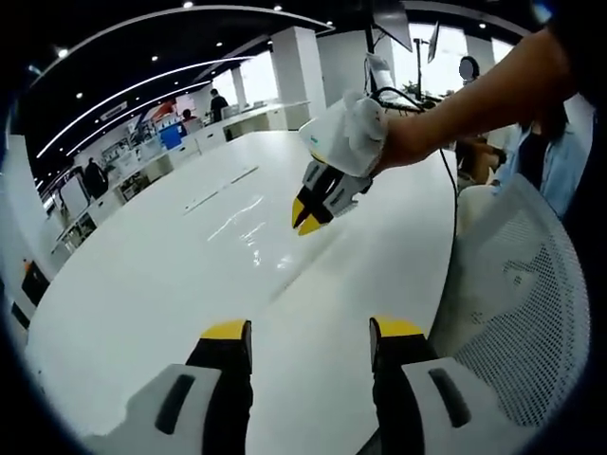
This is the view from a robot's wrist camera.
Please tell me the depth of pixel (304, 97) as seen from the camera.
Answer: roughly 328.1 cm
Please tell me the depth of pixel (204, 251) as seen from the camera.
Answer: roughly 33.9 cm
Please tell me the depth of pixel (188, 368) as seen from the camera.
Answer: roughly 5.4 cm
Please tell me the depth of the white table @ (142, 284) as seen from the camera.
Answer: roughly 28.5 cm
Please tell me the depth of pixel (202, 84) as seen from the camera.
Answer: roughly 428.5 cm
